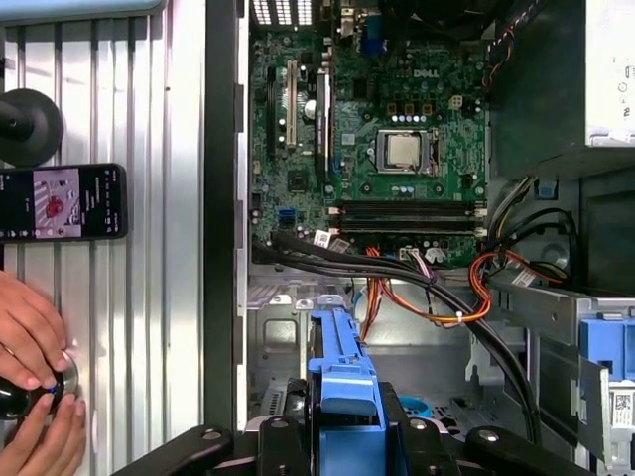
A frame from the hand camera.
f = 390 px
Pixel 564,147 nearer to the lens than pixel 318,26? Yep.
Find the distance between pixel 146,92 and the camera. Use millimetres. 424
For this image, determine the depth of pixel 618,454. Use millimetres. 248
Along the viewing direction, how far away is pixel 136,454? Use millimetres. 424
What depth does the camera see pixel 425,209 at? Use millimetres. 402
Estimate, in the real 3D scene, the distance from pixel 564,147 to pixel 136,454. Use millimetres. 506
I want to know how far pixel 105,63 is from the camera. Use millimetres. 422
